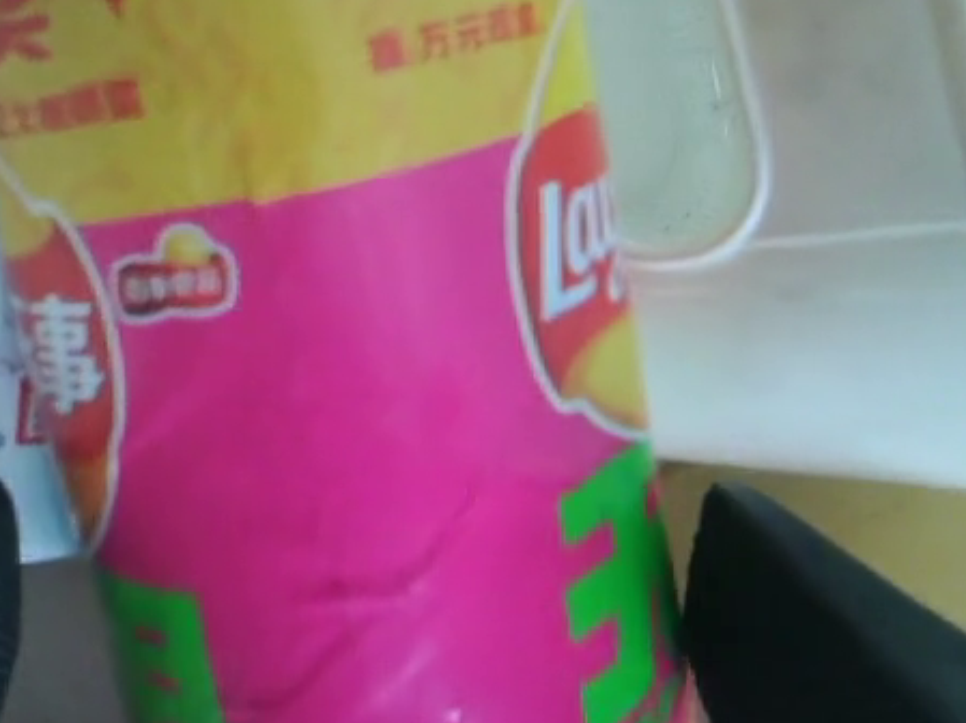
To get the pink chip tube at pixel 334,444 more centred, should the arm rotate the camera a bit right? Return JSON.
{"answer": "no"}
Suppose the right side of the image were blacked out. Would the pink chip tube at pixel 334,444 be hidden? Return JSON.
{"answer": "no"}
